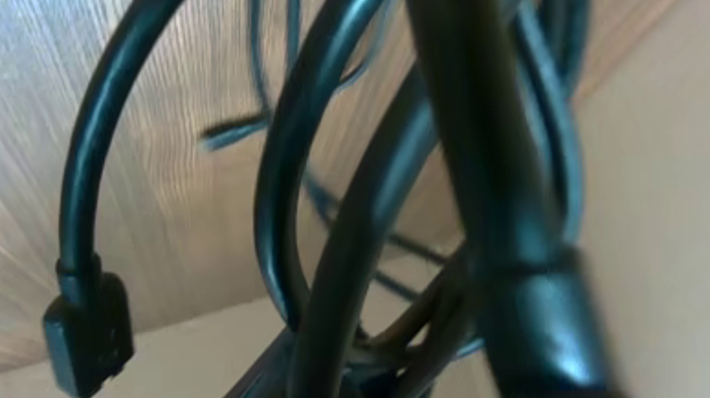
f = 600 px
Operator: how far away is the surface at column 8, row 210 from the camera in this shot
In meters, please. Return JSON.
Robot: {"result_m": 0.374}
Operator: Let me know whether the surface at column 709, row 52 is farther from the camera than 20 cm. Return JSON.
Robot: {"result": true}
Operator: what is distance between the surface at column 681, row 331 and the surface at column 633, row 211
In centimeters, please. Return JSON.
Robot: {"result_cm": 10.9}
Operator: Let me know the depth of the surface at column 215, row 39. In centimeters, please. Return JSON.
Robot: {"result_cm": 29.3}
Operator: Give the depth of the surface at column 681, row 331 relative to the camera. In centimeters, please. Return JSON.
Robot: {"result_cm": 53.2}
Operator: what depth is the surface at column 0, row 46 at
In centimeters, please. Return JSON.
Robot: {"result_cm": 24.5}
